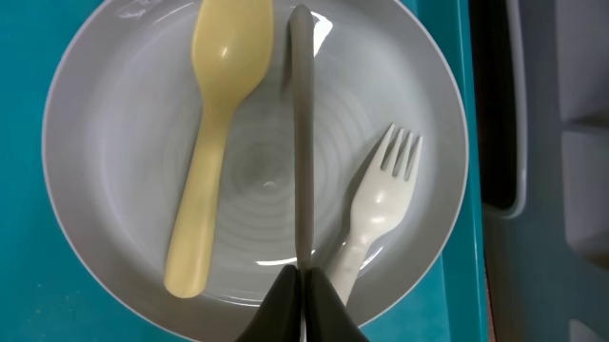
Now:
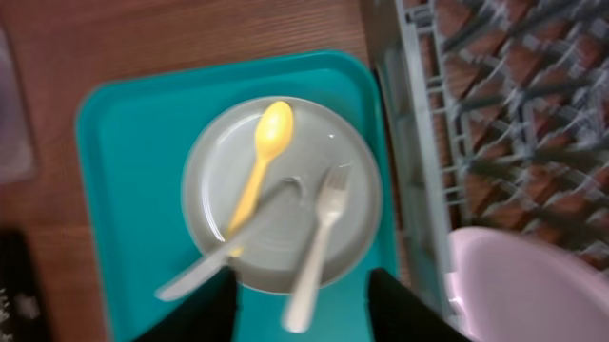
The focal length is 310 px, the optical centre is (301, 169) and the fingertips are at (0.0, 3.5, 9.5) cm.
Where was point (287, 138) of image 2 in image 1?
[266, 54]
